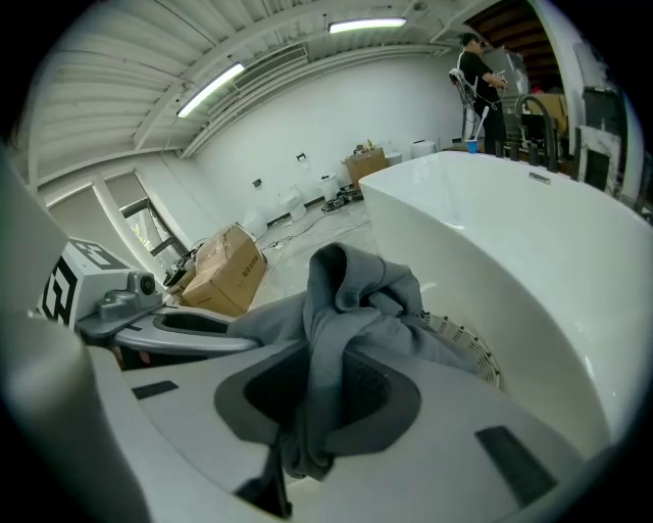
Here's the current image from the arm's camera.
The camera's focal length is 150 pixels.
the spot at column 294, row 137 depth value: 2.58 m
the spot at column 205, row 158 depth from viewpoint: 2.62 m
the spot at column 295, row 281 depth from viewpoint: 1.40 m
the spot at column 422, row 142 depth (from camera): 2.33 m
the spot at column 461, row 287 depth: 0.27 m
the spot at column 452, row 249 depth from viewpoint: 0.27 m
